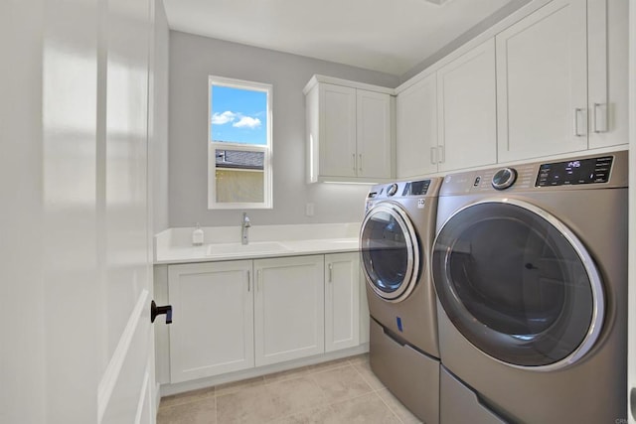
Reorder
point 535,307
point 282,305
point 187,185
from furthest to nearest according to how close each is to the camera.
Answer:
point 187,185
point 282,305
point 535,307

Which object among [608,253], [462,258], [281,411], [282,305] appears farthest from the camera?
[282,305]

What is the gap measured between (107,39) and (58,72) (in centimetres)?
20

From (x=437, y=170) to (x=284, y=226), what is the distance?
4.64 feet

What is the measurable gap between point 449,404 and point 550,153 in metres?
1.41

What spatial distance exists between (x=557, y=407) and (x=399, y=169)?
79.7 inches

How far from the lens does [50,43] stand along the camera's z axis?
211mm

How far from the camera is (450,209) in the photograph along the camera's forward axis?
1.30 meters

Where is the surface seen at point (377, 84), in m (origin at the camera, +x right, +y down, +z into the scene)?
(0.64, -1.37, 2.96)

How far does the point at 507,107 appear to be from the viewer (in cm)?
170

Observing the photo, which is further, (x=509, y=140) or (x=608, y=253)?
(x=509, y=140)

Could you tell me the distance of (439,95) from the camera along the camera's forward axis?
2180 mm

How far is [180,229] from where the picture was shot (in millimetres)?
2273

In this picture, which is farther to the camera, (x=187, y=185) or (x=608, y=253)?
(x=187, y=185)

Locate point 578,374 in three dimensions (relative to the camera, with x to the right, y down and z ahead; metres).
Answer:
(0.83, 0.52, 0.88)

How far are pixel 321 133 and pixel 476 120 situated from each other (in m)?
1.19

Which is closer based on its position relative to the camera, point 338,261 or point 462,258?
point 462,258

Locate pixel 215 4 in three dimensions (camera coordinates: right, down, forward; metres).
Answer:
(-0.74, -1.49, 1.98)

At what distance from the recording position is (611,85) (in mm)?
1262

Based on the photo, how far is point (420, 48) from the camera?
2.53m

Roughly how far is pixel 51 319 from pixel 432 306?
4.86ft

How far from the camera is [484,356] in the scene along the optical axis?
1.15 m

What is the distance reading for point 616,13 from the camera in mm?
1231
